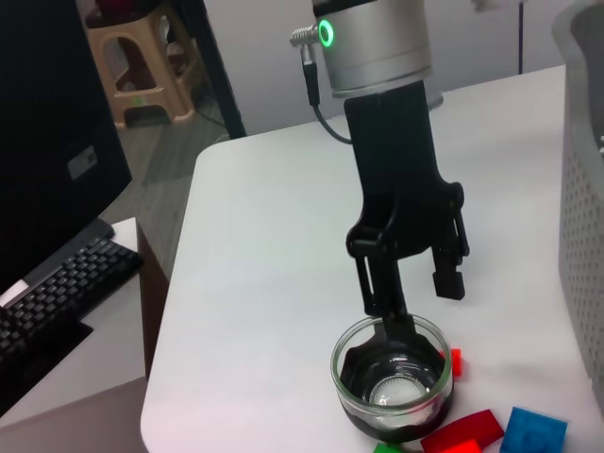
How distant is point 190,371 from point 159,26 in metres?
2.178

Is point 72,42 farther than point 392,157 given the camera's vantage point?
Yes

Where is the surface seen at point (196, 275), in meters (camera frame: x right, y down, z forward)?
(-0.103, 0.042, 0.532)

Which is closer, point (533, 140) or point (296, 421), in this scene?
point (296, 421)

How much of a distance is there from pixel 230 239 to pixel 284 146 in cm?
15.8

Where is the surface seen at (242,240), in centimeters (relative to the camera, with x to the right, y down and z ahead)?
(-6.4, 1.0, 55.5)

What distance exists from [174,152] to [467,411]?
79.68 inches

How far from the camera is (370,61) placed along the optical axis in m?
0.279

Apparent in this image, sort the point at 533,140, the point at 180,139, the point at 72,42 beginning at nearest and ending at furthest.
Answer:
the point at 533,140
the point at 72,42
the point at 180,139

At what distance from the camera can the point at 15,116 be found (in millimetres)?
691

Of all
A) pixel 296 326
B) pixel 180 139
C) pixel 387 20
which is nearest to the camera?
pixel 387 20

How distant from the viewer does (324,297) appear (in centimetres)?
47.2

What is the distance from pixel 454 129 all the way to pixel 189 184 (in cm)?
154.9

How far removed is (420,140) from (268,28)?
0.506 m

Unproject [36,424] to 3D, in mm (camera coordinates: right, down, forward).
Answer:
(-342, 244, 727)

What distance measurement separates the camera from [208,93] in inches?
101.41

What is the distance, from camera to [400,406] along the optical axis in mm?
333

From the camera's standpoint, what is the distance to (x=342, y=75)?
290 mm

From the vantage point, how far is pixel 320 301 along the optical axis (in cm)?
47.1

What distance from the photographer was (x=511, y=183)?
522 mm

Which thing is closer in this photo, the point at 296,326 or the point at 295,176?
the point at 296,326

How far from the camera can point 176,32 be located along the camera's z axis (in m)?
2.561

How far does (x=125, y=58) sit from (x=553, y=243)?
2421 mm
